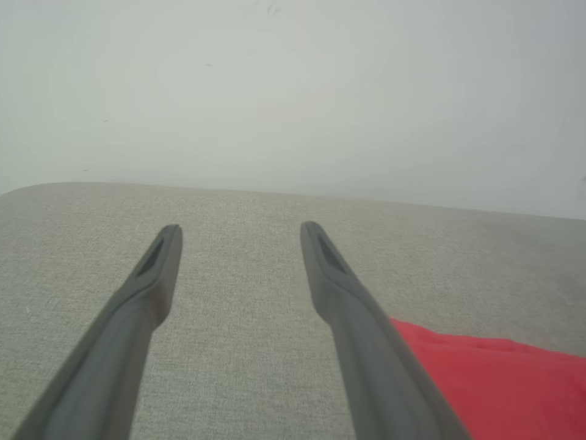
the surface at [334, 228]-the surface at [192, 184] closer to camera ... the surface at [334, 228]
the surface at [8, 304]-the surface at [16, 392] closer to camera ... the surface at [16, 392]
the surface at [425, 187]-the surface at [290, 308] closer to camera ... the surface at [290, 308]
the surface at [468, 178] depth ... 703 mm
